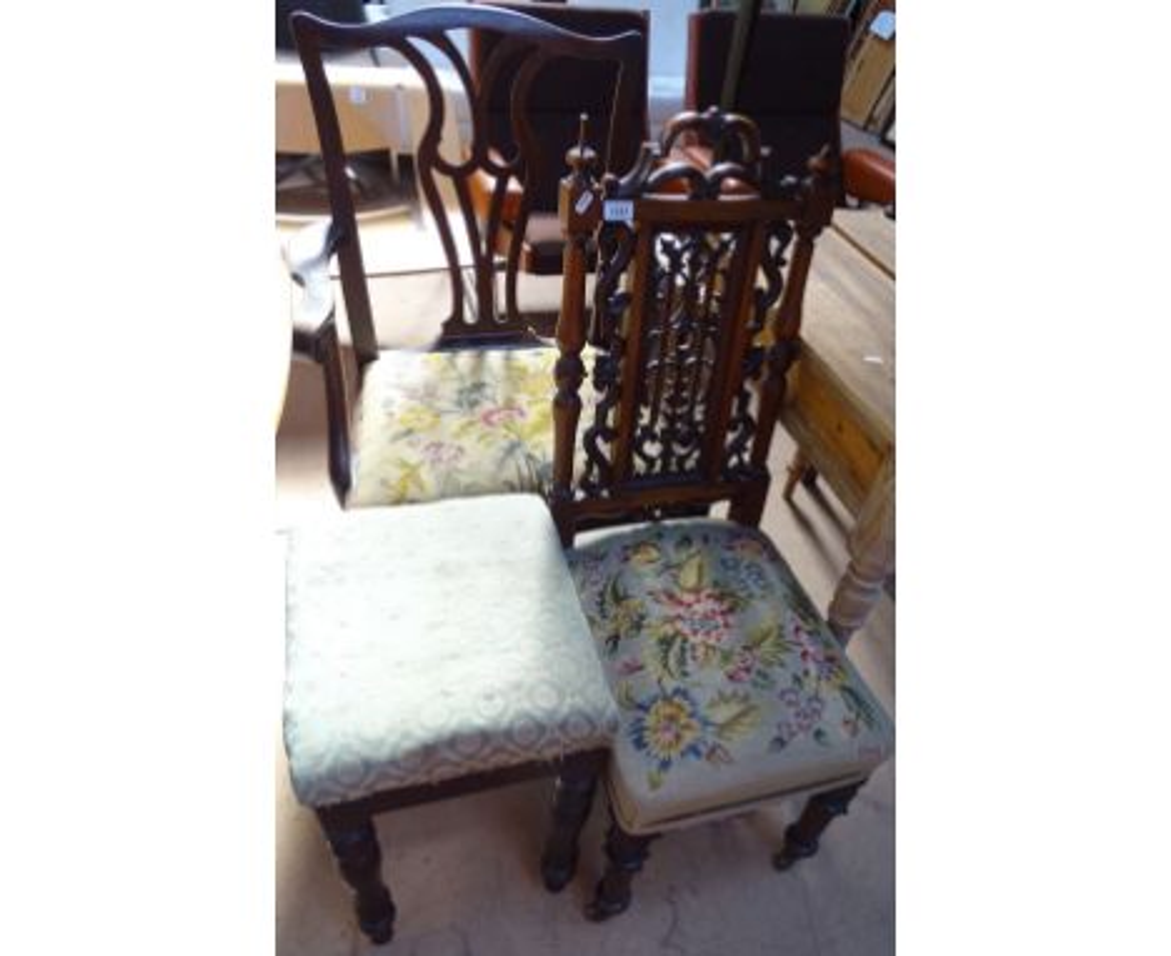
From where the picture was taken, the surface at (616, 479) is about 114.0 cm away.
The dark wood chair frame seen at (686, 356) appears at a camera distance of 106.5 cm.
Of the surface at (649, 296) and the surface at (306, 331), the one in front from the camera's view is the surface at (649, 296).
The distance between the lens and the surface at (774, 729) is 96.8 cm.
